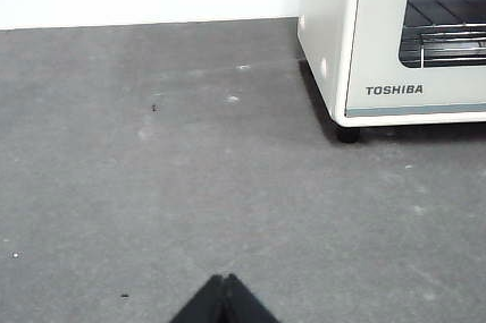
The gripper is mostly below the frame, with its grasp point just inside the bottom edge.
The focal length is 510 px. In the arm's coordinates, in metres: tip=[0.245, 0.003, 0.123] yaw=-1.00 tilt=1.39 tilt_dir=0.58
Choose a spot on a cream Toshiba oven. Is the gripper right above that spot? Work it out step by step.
Cream Toshiba oven: at (392, 42)
Going straight down, the gripper lands: below the picture
Offset right in the picture ≈ 0.116 m
Offset up in the picture ≈ 0.273 m
Picture right, in the arm's axes = (cos(yaw), sin(yaw)) = (cos(-1.00), sin(-1.00)) = (0.540, -0.841)
Picture up, in the arm's axes = (-sin(yaw), cos(yaw)) = (0.841, 0.540)
Move = offset right · picture right + offset up · picture up = 0.116 · (0.540, -0.841) + 0.273 · (0.841, 0.540) = (0.292, 0.050) m
New position = tip + move = (0.245, 0.003) + (0.292, 0.050) = (0.537, 0.053) m
Distance to move = √(0.292² + 0.050²) = 0.296 m
Lined up (within 0.02 m)? 0.296 ≥ 0.02, so no
